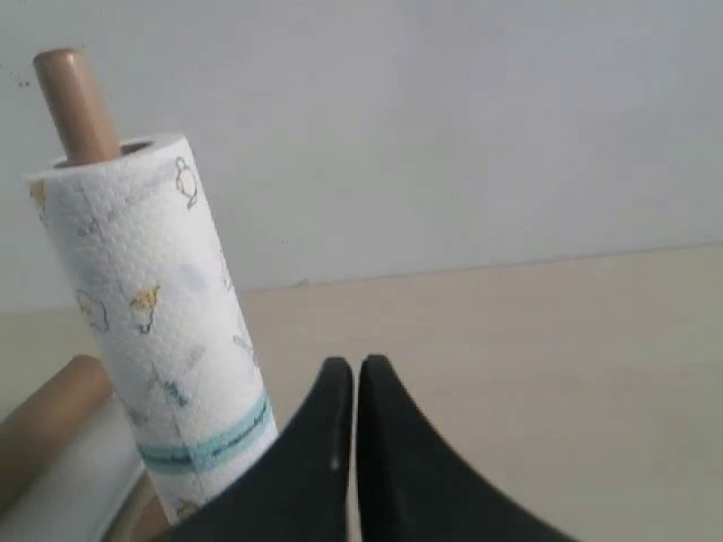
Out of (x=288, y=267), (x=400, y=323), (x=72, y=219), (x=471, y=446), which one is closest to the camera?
(x=72, y=219)

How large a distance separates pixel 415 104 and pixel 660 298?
1.081 ft

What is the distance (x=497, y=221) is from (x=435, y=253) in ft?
0.285

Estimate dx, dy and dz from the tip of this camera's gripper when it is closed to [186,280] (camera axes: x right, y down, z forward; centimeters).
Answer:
(-9.1, -1.4, 17.5)

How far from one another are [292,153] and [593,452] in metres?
0.460

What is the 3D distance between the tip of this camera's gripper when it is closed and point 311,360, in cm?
46.8

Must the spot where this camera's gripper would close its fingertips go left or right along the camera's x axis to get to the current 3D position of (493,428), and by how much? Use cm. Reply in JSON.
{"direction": "right", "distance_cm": 10.4}

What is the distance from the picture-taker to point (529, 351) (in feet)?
1.706

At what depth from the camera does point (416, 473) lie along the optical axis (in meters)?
0.074

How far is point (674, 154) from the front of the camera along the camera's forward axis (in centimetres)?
61.9

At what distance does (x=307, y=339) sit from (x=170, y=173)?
37.1cm

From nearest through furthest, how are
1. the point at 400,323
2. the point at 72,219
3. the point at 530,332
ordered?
the point at 72,219 → the point at 530,332 → the point at 400,323

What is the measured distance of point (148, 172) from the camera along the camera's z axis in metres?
0.273

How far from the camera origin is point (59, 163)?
296mm

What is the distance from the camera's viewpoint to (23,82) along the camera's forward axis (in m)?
0.695

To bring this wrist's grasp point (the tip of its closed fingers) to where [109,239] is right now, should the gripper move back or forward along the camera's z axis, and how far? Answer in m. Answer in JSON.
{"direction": "forward", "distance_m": 0.153}

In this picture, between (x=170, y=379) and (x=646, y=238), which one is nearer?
(x=170, y=379)

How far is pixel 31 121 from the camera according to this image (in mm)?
715

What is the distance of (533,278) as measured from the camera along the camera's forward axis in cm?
65.9

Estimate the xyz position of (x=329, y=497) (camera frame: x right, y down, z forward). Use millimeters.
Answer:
(-4, 30, 68)

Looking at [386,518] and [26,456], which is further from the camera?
[26,456]

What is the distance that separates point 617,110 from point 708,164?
0.394 feet

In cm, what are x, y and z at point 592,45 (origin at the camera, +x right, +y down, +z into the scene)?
(24.2, -21.0, 58.5)

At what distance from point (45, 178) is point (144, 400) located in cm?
12.9

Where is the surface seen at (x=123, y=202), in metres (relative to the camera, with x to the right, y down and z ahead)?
(-0.114, -0.022, 0.270)

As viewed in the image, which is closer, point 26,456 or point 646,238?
point 26,456

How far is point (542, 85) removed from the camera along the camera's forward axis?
23.94 inches
